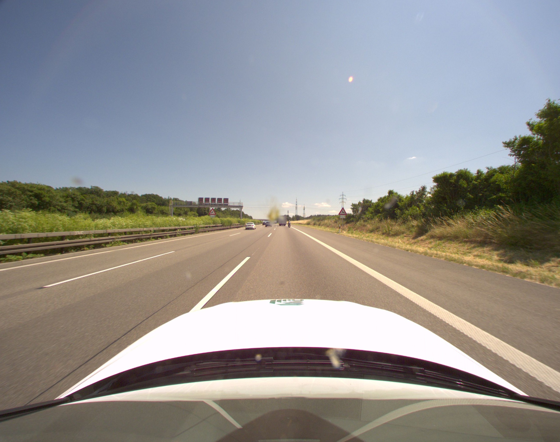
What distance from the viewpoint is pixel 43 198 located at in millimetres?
31082

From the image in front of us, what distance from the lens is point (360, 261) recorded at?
300 inches

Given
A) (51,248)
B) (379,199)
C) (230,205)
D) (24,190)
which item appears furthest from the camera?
(230,205)

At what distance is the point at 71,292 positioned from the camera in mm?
4731

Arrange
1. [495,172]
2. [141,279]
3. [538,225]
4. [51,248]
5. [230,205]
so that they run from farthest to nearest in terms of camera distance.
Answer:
[230,205]
[495,172]
[51,248]
[538,225]
[141,279]

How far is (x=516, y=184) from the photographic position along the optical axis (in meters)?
11.1

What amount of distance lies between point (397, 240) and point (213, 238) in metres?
15.6

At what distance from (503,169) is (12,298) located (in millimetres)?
21178

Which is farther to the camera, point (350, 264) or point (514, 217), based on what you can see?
point (514, 217)

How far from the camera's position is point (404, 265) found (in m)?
6.81

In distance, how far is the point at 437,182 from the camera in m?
16.4

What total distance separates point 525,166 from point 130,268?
1873cm

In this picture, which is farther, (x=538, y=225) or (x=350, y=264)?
(x=538, y=225)

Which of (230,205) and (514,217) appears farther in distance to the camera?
(230,205)

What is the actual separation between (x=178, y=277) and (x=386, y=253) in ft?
27.6

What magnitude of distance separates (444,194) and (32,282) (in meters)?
21.9

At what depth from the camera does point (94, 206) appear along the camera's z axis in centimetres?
4105

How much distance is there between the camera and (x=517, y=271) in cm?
571

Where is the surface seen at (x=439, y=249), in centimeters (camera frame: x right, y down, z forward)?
(765, 145, 1034)

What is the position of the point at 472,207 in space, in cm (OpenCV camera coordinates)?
(1231, -80, 1368)

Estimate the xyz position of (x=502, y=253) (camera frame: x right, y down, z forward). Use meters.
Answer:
(8.66, 1.32, 8.30)

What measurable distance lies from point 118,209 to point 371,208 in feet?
171

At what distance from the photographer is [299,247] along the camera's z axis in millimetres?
11742
